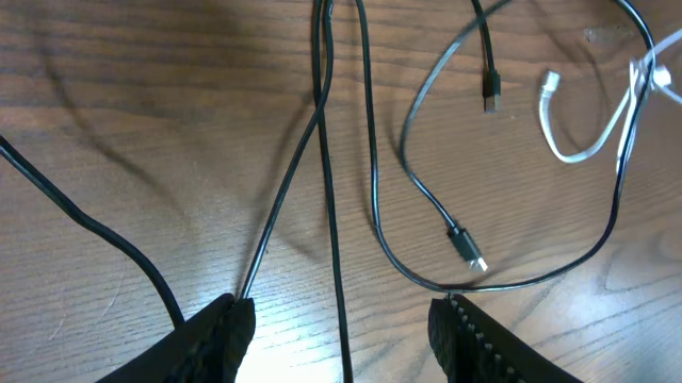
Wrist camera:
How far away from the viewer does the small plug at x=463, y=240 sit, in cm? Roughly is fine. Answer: 28
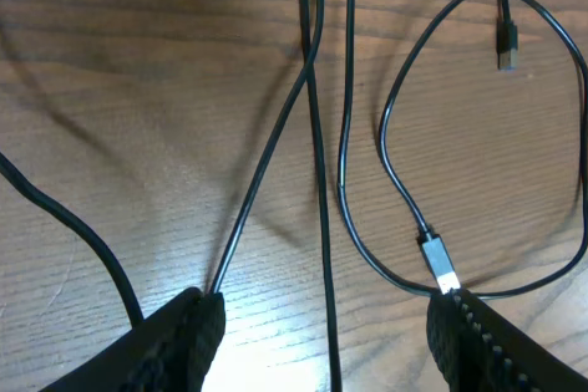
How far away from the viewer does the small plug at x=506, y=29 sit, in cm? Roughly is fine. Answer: 29
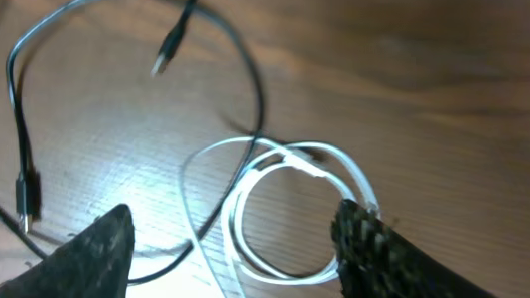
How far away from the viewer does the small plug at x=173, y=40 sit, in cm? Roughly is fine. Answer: 24
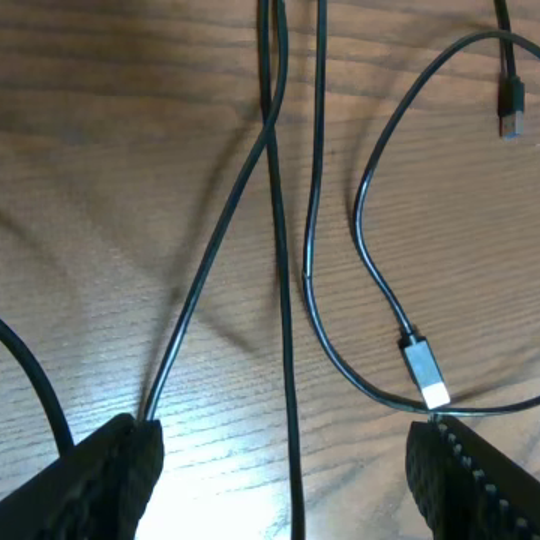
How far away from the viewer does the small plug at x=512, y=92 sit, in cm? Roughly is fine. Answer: 29
